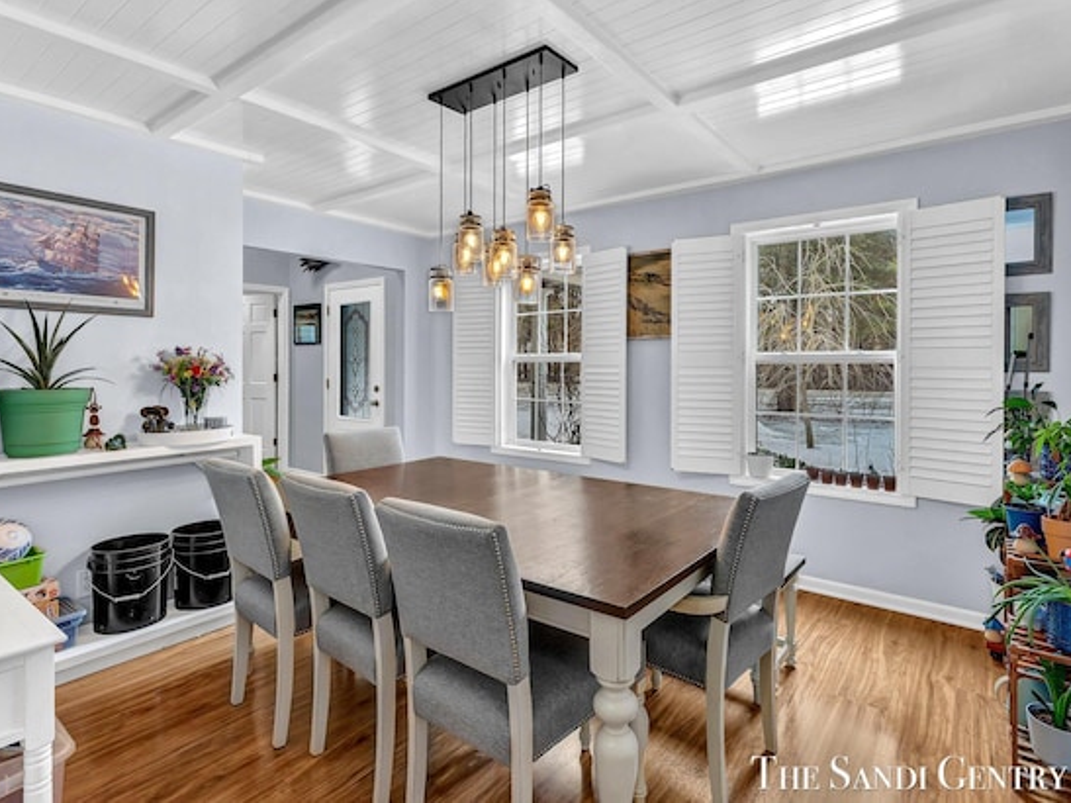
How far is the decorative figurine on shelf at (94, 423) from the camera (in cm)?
274.6
